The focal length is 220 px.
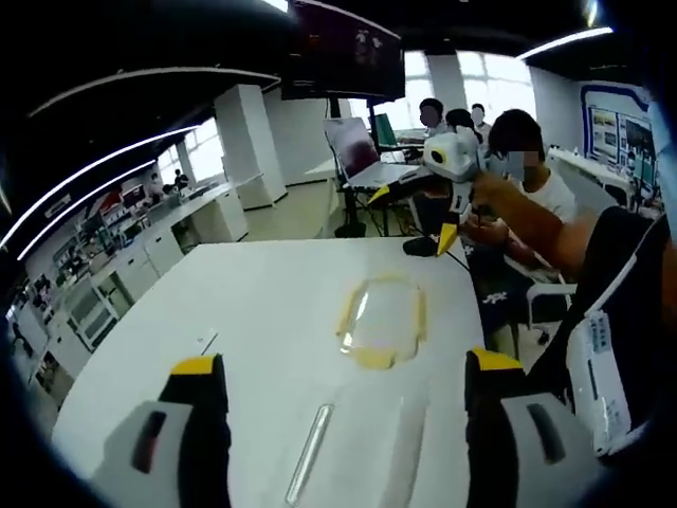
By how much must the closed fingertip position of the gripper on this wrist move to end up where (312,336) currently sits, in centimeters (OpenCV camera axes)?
(-5.9, 11.4, 29.3)

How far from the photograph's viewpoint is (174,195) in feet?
10.26

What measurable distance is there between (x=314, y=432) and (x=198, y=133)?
21.127 ft

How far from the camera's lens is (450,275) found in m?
0.49

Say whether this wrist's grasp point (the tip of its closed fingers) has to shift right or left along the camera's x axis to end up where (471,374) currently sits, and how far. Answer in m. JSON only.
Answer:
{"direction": "right", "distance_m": 0.057}

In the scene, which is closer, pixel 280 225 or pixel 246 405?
pixel 246 405

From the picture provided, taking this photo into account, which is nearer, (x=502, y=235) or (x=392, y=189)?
(x=392, y=189)

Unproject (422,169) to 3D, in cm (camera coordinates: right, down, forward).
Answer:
(13.8, -14.5, 35.5)

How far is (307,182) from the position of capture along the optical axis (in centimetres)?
501.2

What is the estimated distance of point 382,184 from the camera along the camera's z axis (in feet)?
2.27

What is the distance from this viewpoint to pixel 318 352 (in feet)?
1.24

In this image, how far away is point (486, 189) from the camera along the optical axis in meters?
0.31

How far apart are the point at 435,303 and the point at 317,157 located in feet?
15.37

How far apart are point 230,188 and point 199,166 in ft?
11.25

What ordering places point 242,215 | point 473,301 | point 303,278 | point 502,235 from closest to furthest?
point 473,301 < point 303,278 < point 502,235 < point 242,215

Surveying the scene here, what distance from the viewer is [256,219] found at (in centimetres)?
357.4

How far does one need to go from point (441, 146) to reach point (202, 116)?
18.916 ft

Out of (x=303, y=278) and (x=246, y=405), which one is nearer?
(x=246, y=405)

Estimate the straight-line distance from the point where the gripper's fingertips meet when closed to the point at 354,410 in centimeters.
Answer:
23.8

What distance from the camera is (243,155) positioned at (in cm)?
359.9

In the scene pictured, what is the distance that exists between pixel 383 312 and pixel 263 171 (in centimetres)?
406.7

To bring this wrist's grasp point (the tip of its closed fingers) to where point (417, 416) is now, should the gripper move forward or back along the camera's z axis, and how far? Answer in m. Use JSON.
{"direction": "forward", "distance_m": 0.119}

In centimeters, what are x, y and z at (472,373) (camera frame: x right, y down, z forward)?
(5.5, 5.1, 7.3)

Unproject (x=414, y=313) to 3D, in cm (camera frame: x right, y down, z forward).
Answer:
(14.0, 12.1, 41.6)

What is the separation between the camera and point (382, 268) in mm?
566

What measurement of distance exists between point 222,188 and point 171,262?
152.8 cm

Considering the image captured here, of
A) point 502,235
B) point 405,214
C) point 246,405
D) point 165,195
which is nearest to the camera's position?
point 246,405
